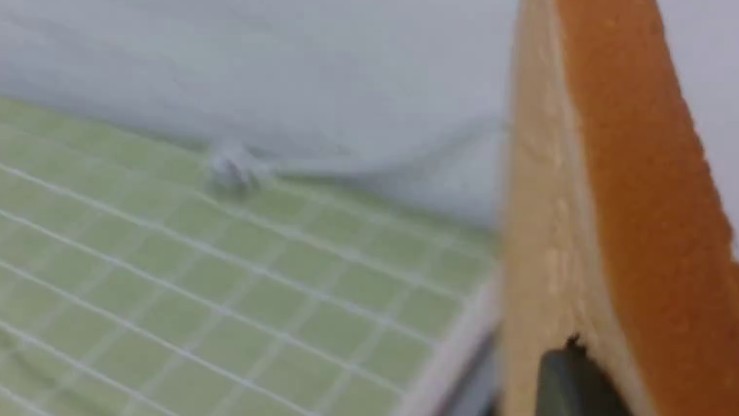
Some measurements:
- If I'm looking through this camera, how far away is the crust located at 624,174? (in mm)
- about 109mm
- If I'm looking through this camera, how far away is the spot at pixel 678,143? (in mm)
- about 111mm
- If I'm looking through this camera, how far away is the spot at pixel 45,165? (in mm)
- about 715mm
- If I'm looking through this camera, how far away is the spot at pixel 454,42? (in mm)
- about 499mm
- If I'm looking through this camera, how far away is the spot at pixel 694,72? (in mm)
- about 450mm
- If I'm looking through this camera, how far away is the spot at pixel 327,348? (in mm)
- about 527mm
